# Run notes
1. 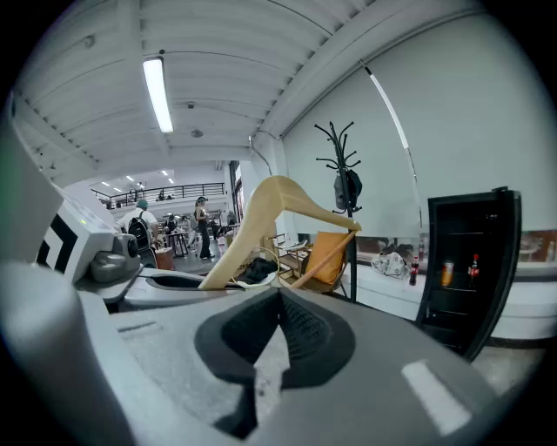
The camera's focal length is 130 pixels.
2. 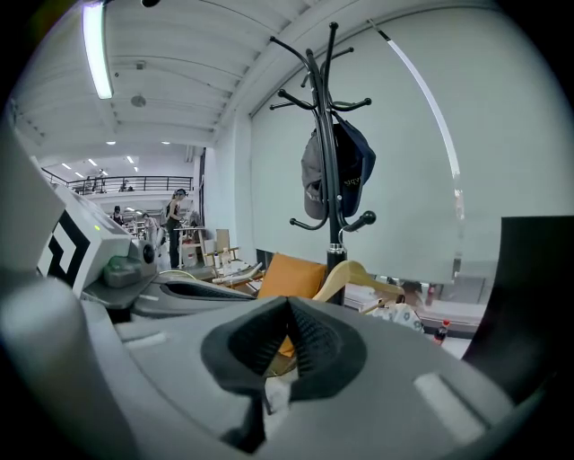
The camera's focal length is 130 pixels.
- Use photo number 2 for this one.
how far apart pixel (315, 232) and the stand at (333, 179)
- 0.67 m.
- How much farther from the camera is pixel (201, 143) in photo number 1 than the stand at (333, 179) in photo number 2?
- 2.14 m.
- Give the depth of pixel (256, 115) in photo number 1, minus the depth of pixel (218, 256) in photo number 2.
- 0.77 m.
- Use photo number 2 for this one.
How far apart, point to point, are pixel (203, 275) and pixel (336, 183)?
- 2.46 m.
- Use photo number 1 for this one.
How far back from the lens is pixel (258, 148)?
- 2.79 m.
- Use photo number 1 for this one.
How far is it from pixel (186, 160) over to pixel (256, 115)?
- 1.82 m.
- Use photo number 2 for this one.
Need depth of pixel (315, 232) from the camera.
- 0.95 m.
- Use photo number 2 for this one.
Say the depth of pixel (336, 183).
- 0.30 m.
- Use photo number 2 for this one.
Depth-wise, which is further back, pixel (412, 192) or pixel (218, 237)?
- Pixel (218, 237).
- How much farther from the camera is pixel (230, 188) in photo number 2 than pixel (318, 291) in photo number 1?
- 0.54 m.
